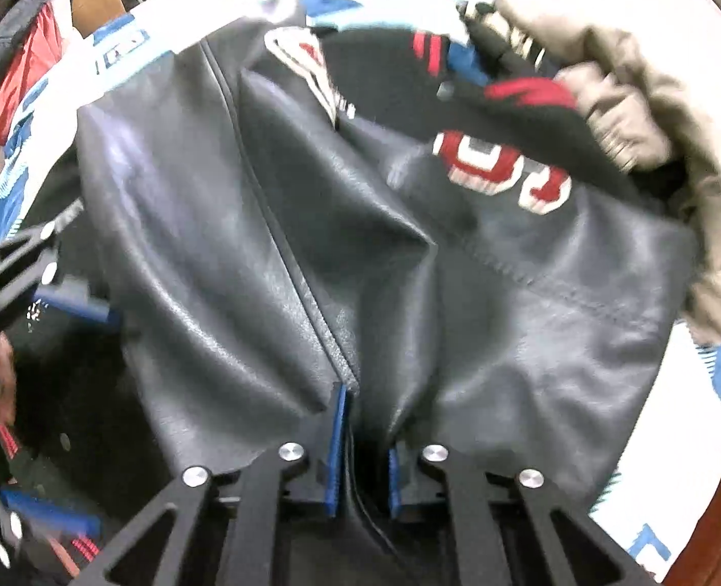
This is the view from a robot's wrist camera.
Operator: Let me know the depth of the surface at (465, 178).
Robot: 0.182 m.
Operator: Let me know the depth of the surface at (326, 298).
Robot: 0.143 m.
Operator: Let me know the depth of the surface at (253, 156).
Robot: 0.162 m.
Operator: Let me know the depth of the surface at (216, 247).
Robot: 0.153 m.
